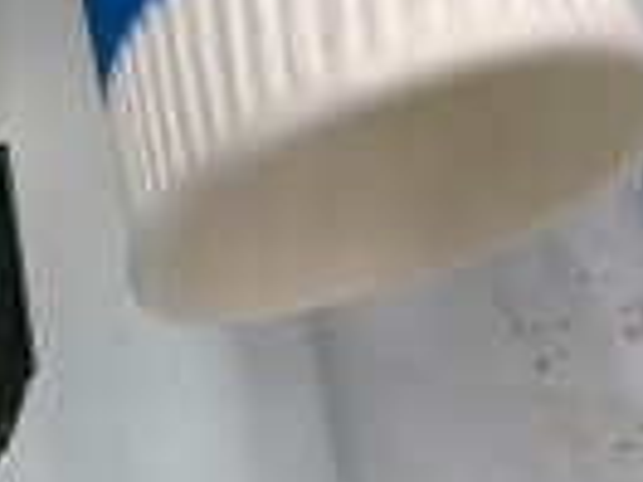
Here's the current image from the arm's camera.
Estimate depth: the surface at (x=572, y=26). A rough figure will do. Say it as you would aloud. ten centimetres
Estimate depth: the surface at (x=60, y=26). A rough figure will do. Say it as you would aloud. thirty-five centimetres
Estimate depth: the surface at (x=567, y=357). A rough figure will do. Say it as you would aloud. twenty-five centimetres
